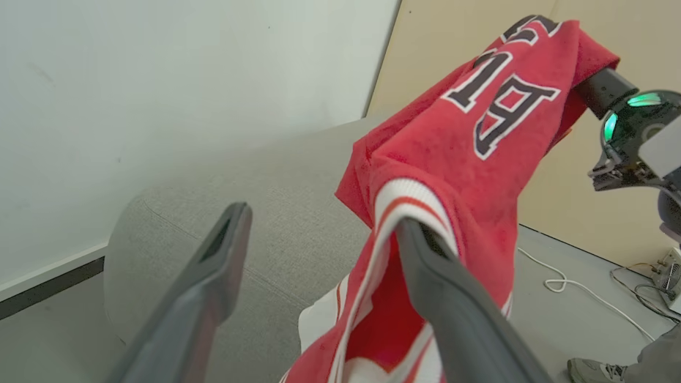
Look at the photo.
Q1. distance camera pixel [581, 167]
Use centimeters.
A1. 142.1 cm, roughly.

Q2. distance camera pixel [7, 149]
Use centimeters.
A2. 48.8 cm, roughly.

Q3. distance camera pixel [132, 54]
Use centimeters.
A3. 60.6 cm, roughly.

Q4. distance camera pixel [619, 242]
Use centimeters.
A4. 146.7 cm, roughly.

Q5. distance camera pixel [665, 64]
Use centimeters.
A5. 114.9 cm, roughly.

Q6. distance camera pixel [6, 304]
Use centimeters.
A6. 57.4 cm, roughly.

